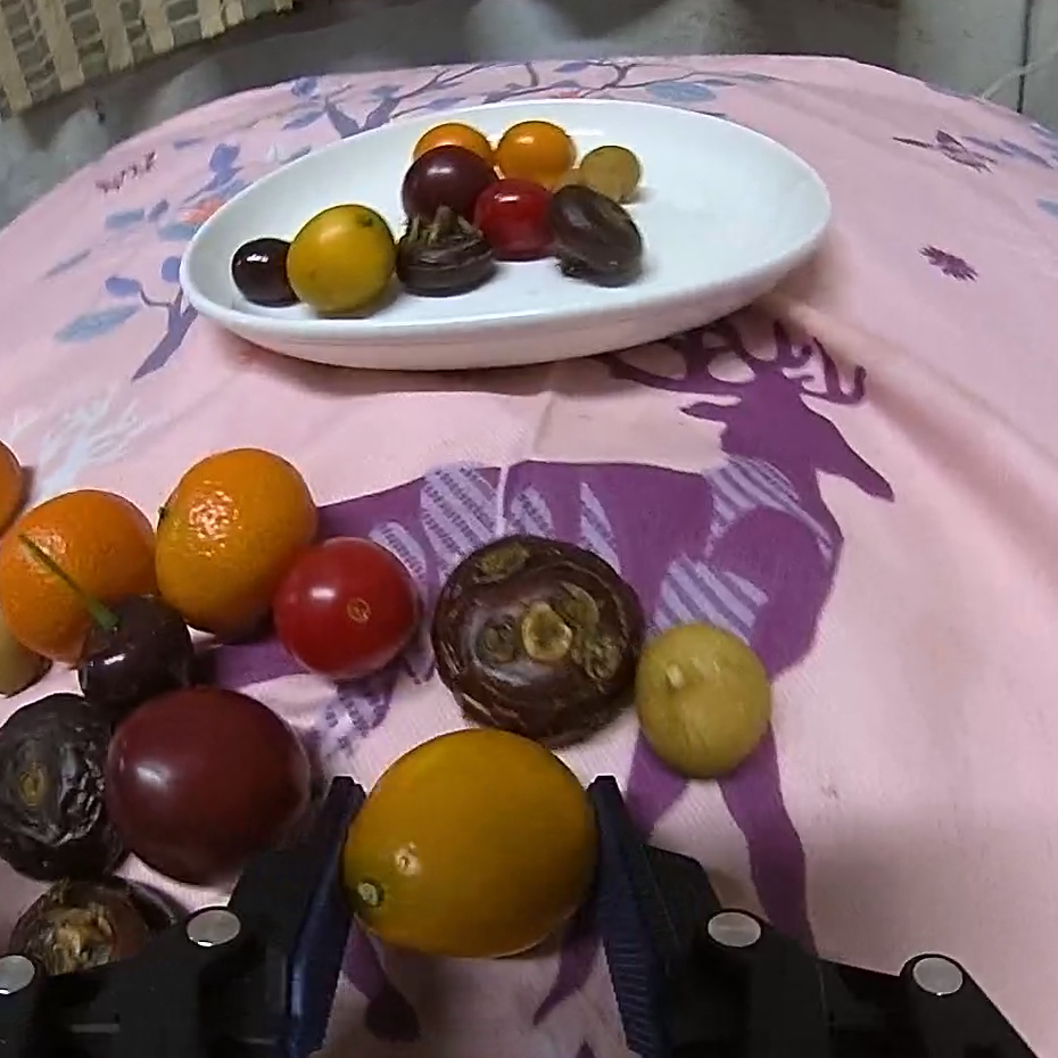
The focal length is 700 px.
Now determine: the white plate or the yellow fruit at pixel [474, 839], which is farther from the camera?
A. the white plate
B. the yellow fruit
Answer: A
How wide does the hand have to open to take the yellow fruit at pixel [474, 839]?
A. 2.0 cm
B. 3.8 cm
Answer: B
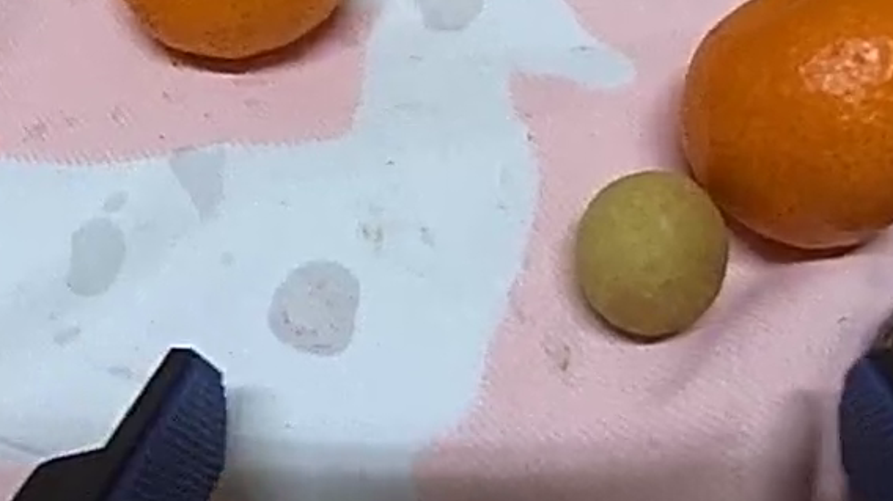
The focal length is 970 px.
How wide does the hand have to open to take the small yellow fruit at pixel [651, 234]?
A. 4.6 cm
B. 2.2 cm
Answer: B
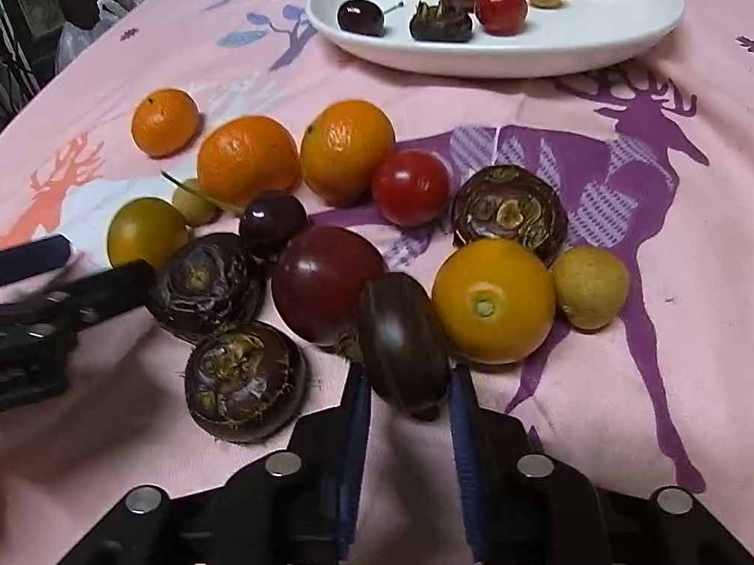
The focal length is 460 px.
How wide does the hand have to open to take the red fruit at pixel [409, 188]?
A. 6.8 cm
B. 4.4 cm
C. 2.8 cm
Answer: C
